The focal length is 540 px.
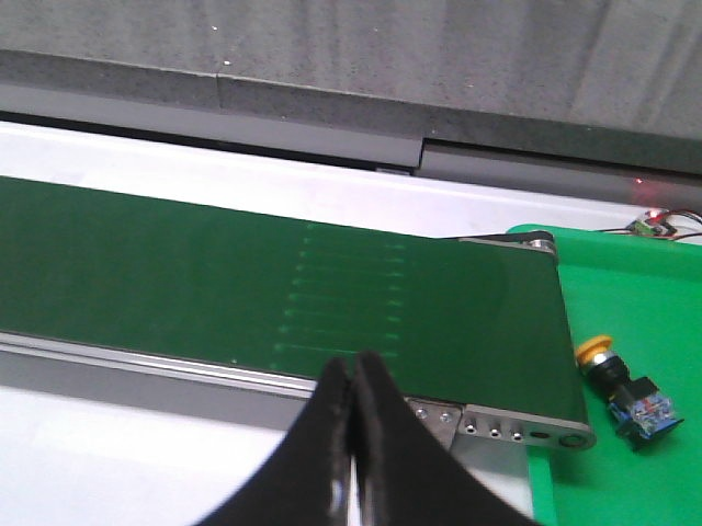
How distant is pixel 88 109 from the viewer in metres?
0.618

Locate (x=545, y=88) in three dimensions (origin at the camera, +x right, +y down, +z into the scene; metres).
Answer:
(0.212, -0.173, 0.582)

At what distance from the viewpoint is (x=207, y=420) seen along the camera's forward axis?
388 mm

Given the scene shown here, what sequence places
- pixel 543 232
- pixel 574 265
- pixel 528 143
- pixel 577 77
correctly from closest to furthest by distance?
pixel 543 232
pixel 574 265
pixel 528 143
pixel 577 77

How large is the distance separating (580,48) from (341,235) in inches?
17.24

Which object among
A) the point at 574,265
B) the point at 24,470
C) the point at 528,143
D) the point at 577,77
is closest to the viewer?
the point at 24,470

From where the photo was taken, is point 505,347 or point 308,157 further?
point 308,157

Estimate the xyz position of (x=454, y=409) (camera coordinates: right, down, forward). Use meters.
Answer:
(0.066, 0.098, 0.333)

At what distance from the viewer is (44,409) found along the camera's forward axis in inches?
15.16

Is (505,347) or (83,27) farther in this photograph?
(83,27)

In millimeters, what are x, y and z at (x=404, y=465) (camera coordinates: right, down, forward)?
(8, 29, 73)

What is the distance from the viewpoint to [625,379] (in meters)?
0.400

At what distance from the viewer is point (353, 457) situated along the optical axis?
0.093 metres

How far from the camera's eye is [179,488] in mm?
352

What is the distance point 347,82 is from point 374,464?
0.527 meters

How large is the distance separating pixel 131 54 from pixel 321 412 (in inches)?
22.97

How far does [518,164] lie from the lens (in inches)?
23.42

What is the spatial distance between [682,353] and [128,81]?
0.586m

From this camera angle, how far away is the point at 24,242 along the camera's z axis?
1.319 ft

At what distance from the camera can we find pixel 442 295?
1.291ft

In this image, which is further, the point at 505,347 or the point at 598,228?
the point at 598,228

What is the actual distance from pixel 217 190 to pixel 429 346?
0.316 metres

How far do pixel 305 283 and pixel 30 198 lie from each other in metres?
0.238
